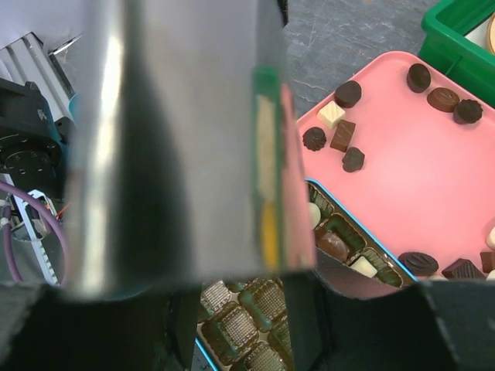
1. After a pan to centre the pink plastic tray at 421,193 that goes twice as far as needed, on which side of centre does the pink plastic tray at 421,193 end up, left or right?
left
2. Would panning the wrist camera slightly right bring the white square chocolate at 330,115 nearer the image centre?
yes
